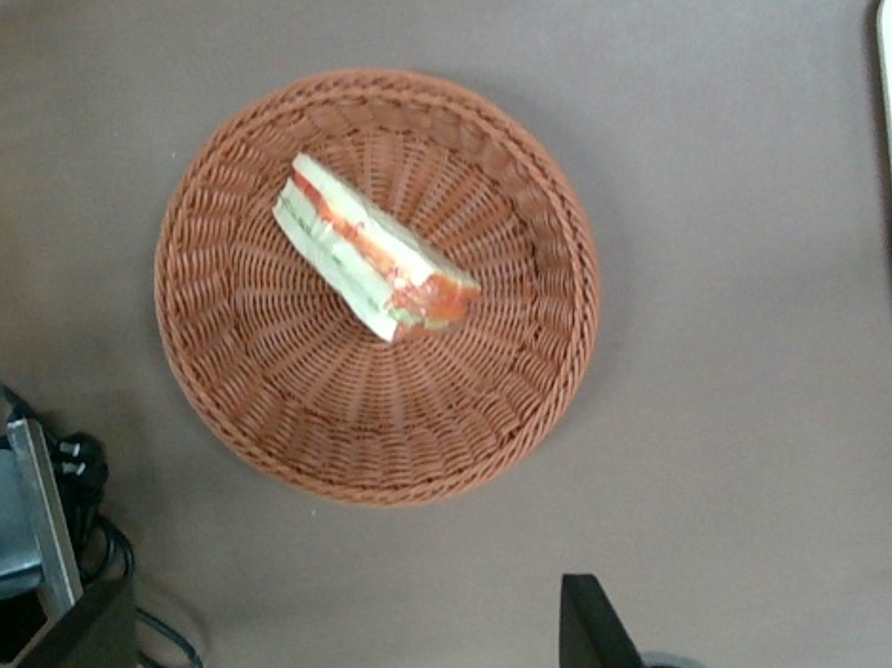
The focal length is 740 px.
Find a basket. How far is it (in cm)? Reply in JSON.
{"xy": [297, 383], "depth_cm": 54.1}
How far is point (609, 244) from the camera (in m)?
0.527
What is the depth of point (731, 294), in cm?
53.3
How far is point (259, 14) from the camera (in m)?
0.496
